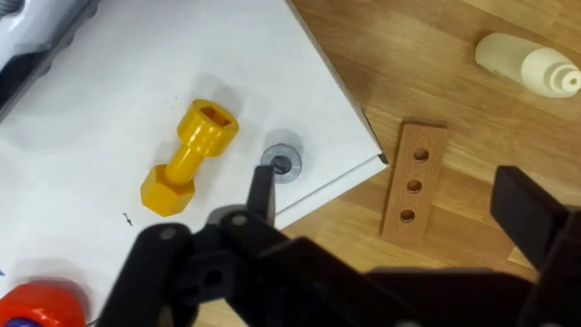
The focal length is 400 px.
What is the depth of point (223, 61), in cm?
22.8
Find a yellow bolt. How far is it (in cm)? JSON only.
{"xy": [187, 160], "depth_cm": 22.4}
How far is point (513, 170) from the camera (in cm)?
15.0
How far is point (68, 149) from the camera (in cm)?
24.6
